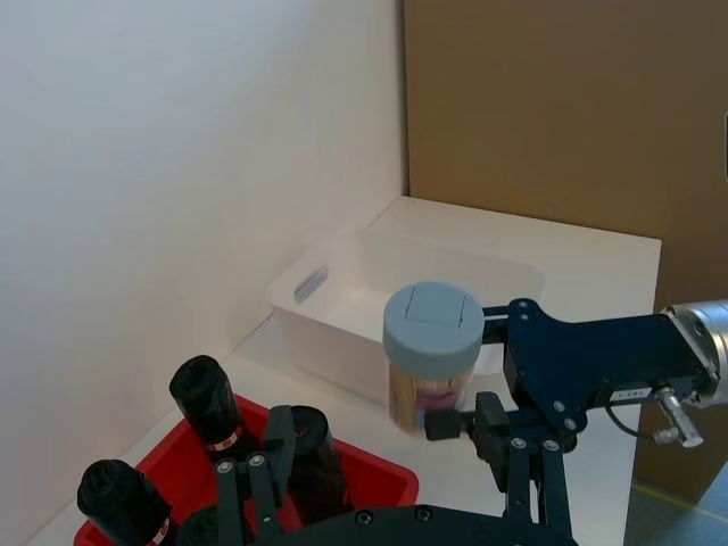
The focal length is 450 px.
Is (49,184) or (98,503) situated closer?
(98,503)

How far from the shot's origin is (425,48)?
823 millimetres

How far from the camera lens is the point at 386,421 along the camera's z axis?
0.51 metres

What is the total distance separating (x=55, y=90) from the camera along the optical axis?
1.214ft

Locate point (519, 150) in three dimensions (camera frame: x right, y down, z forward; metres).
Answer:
(0.279, -0.211, 0.815)

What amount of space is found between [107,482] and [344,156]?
1.947 feet

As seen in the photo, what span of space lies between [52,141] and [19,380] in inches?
8.35

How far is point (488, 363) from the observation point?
563 millimetres

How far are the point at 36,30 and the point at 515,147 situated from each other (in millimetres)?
709

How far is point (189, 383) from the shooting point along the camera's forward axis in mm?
368

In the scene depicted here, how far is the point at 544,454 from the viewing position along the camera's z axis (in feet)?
0.50

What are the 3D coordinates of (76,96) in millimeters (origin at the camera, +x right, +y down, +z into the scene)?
(-251, -148, 385)

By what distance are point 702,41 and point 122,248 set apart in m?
0.79

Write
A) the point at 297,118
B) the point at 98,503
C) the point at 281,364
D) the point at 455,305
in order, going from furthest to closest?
1. the point at 297,118
2. the point at 281,364
3. the point at 98,503
4. the point at 455,305

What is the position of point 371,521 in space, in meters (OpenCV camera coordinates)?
(0.001, 0.072, 0.125)

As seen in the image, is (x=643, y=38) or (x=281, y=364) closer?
(x=281, y=364)

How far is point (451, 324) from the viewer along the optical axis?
0.23 metres

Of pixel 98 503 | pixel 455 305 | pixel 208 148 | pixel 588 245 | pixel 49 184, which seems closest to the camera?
pixel 455 305

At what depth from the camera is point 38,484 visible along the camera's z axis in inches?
16.89

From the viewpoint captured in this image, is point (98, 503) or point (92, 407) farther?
point (92, 407)

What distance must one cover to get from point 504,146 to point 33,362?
2.508 feet

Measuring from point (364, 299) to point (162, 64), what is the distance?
0.40 metres

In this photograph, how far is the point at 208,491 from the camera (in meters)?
0.46
